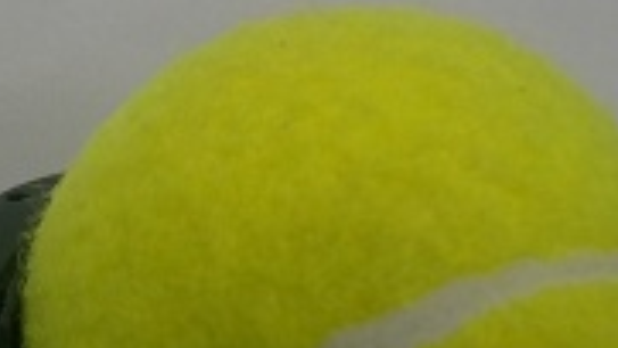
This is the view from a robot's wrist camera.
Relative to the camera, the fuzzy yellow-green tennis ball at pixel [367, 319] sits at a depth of 4.1 cm.
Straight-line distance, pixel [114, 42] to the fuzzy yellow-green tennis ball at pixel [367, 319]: 9.6 cm.
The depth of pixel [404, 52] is 5.2 cm.
